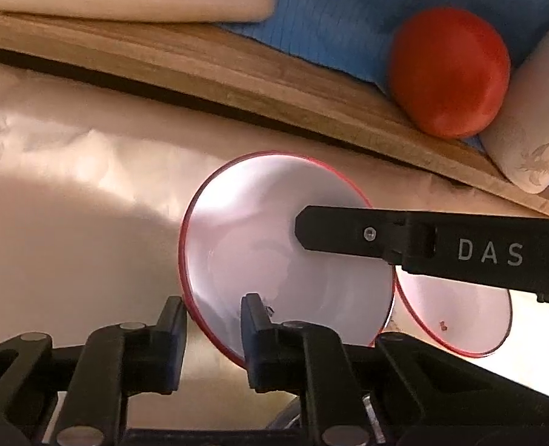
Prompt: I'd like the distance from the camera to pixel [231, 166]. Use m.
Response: 0.164 metres

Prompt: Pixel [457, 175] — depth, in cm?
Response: 24.8 centimetres

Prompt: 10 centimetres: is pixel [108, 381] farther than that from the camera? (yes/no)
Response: no

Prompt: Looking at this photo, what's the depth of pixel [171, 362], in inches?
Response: 3.9 inches

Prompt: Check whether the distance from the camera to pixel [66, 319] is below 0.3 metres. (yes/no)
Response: yes

